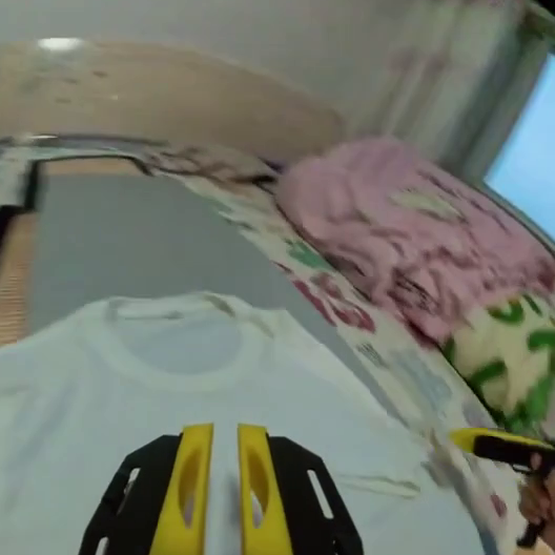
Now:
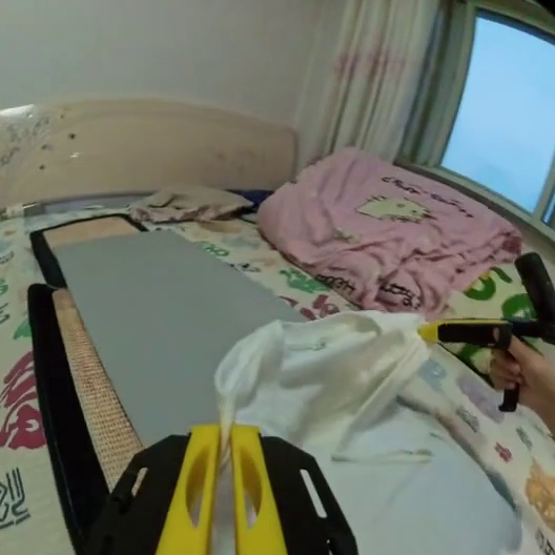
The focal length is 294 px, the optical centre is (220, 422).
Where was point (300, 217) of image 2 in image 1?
[320, 191]
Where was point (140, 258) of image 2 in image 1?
[130, 196]
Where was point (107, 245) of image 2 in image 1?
[103, 182]
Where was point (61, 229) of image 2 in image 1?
[63, 162]
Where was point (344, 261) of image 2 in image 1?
[359, 243]
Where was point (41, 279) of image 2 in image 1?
[19, 202]
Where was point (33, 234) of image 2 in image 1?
[34, 163]
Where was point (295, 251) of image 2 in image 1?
[308, 225]
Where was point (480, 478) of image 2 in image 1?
[469, 527]
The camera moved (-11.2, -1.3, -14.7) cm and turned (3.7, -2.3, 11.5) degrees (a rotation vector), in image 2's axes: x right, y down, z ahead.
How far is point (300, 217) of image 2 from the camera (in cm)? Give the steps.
In image 1: (320, 191)
Lens distortion: too large to triangulate
Depth by eye ≈ 122.1 cm
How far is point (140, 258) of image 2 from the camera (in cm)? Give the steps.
In image 1: (130, 196)
Lens distortion: too large to triangulate
Depth by eye ≈ 105.0 cm
